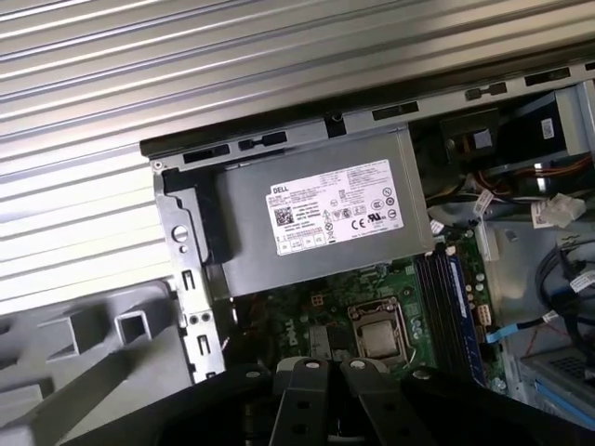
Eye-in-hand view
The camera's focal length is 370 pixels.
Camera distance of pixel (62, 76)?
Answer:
Somewhere near 37.2 cm.
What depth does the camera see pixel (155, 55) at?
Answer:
Around 37.1 cm.
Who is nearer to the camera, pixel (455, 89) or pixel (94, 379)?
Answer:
That would be pixel (455, 89).
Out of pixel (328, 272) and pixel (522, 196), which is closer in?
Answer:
That's pixel (328, 272).
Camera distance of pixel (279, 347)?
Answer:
Depth: 36.5 cm.
